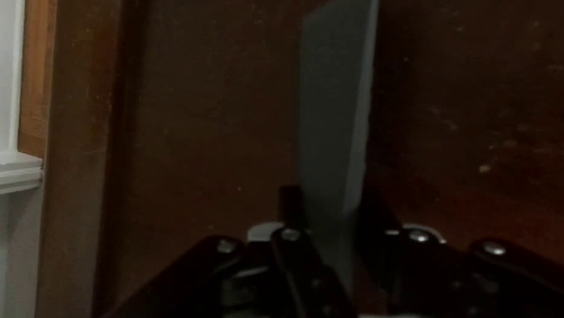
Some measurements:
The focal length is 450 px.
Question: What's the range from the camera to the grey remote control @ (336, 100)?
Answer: 14.5 cm.

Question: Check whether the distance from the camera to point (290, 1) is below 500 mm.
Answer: Yes.

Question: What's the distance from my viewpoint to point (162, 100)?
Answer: 24.7 cm.

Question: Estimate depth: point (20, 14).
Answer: 132.5 cm.

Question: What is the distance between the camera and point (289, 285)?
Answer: 9.8 cm.

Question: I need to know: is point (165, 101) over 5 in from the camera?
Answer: Yes.

